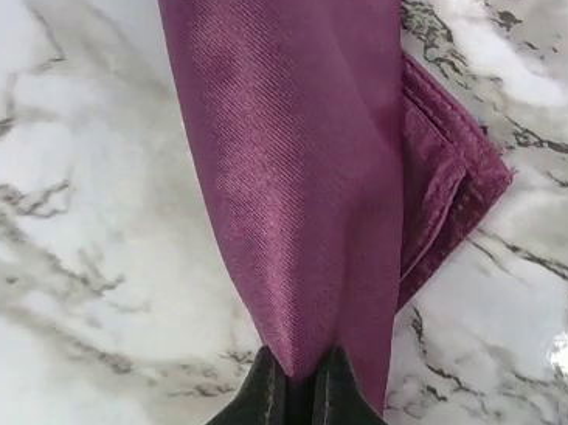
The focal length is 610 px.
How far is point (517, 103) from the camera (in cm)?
14.1
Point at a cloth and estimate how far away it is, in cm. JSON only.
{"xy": [348, 172], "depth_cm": 11.8}
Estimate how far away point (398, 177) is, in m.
0.131
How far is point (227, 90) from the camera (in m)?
0.114
